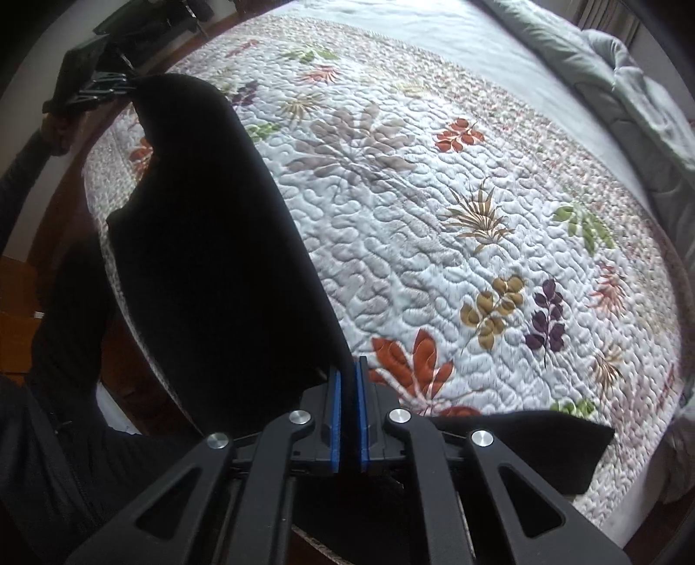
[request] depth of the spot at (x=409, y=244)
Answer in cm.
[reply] Roughly 29.6 cm
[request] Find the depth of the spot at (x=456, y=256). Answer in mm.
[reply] Roughly 288 mm
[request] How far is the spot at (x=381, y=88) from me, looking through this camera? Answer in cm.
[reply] Roughly 37.2 cm
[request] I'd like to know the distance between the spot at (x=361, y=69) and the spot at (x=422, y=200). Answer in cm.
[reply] Roughly 33.4 cm
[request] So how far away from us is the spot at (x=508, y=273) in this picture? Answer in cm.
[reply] Roughly 27.4 cm
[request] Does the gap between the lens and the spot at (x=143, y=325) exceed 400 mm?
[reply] No
